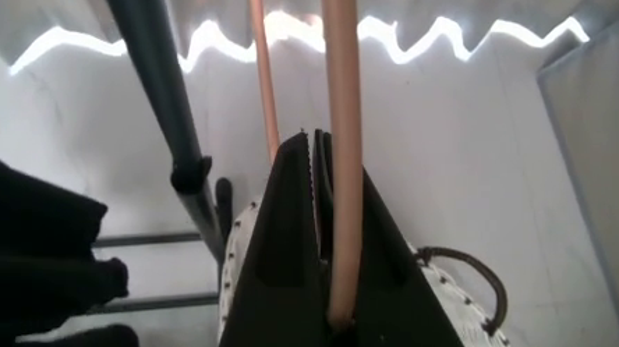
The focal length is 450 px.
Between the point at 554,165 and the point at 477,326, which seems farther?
the point at 554,165

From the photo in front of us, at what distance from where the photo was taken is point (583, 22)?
1.228 metres

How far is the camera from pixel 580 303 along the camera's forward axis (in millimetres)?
1126

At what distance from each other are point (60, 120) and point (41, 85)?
0.108 metres

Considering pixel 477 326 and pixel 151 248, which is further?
pixel 151 248

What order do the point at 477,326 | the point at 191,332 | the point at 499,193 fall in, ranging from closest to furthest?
the point at 477,326
the point at 191,332
the point at 499,193

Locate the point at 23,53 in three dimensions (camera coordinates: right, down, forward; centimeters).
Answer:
(-72.6, -30.4, 107.2)

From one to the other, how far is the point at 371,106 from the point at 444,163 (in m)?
0.238

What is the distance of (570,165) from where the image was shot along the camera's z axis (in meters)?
1.222

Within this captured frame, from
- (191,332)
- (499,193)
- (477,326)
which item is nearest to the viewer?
(477,326)

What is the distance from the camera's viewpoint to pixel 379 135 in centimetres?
118.7

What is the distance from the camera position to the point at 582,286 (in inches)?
44.79

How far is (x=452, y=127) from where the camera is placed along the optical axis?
4.004ft

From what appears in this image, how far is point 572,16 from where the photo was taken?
1.276m

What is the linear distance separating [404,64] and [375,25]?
5.50 inches

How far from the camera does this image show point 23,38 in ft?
3.536

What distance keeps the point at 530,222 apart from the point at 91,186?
1.079 metres

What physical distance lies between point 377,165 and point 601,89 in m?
0.573

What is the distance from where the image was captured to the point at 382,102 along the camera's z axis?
121.4 centimetres

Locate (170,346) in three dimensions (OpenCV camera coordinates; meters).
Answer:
(-0.302, 0.375, 0.968)

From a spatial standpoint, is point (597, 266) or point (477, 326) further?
point (597, 266)

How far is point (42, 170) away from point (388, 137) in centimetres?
85.6

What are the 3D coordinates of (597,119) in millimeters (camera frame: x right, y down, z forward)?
(708, -135, 1151)
